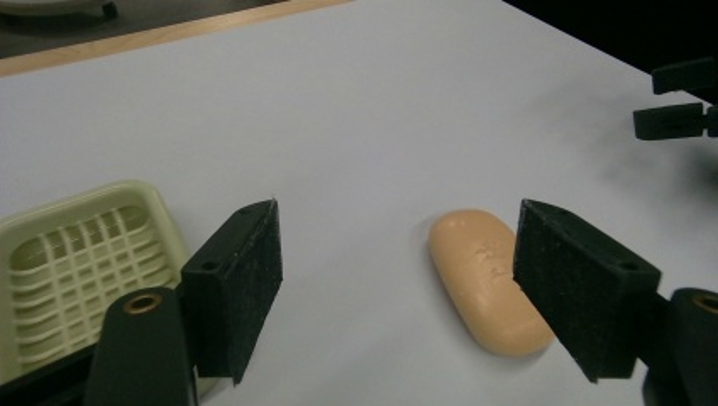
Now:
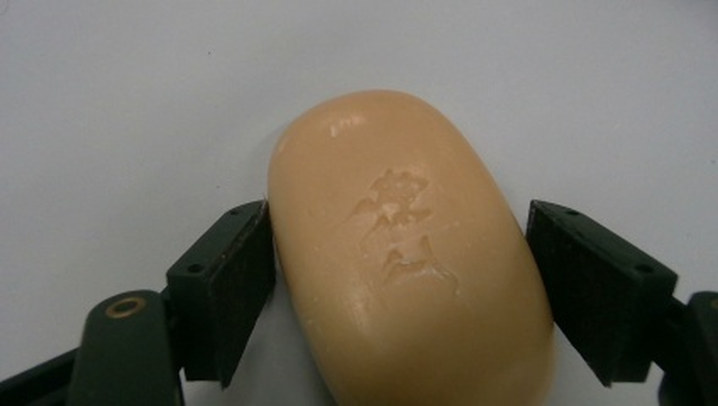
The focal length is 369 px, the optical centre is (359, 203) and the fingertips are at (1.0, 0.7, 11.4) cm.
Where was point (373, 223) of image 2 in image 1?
[484, 258]
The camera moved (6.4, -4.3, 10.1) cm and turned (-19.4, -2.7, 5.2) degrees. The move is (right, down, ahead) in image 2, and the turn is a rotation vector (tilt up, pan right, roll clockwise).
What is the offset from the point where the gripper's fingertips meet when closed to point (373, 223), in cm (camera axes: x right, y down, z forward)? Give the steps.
Same point in image 1: (484, 258)
Lens distortion: small
Corrected for the turn = (484, 258) rotated by (19.4, 2.7, -5.2) degrees = (504, 119)
Shift in x = 504 - 373 = 131 px
Pixels from centre = 504 - 359 = 145 px
Depth = (focal length · move right - pixels from centre · move ahead) / shift = (369 · 6.4 - 145 · 10.1) / 131 = (2361.6 - 1464.5) / 131 = 897.1 / 131 = 6.8 cm
Right of the camera = (x - centre x) · depth / focal length = (373 - 359) · 6.8 / 369 = 0.3 cm
Down from the camera = (y - centre y) · depth / focal length = (223 - 203) · 6.8 / 369 = 0.4 cm
Offset = (right, down, depth) - fingertips = (0.3, 0.4, 6.8) - (1.0, 0.7, 11.4) = (-0.7, -0.3, -4.6) cm
Between the fingers? maybe
